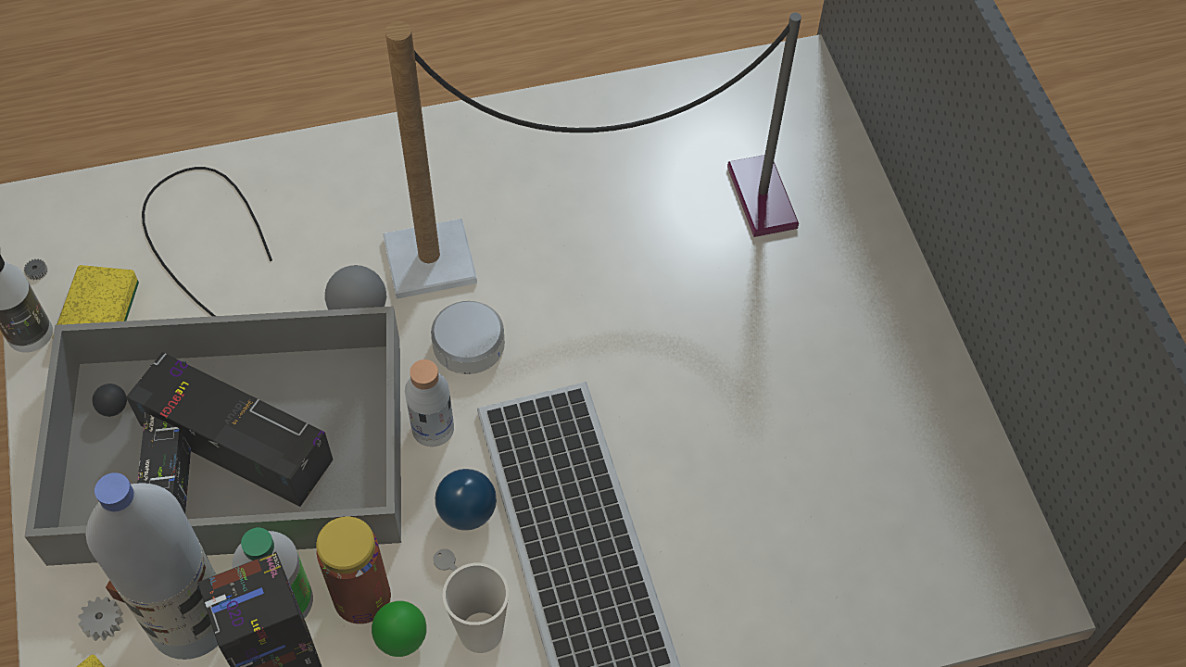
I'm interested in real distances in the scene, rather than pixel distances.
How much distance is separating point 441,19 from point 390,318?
1.417m

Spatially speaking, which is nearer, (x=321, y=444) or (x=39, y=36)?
(x=321, y=444)

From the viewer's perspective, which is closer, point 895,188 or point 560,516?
point 560,516

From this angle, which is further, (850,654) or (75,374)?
(75,374)

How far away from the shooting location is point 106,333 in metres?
1.636

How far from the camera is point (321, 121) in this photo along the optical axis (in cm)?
276.8

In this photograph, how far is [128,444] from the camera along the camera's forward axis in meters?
1.631

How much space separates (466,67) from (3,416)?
108.2 centimetres

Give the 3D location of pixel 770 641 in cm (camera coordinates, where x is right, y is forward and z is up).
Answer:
(18.7, 152.1, -32.4)

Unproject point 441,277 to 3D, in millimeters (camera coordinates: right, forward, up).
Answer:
(-183, 1745, 68)

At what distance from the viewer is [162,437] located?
5.173ft

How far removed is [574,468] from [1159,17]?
1954 millimetres

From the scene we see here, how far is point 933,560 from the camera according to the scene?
5.162 feet

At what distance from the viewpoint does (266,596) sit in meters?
1.333

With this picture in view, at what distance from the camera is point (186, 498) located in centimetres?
159.6

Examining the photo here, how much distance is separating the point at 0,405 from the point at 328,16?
39.98 inches

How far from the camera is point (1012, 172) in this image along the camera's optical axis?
1.508 meters
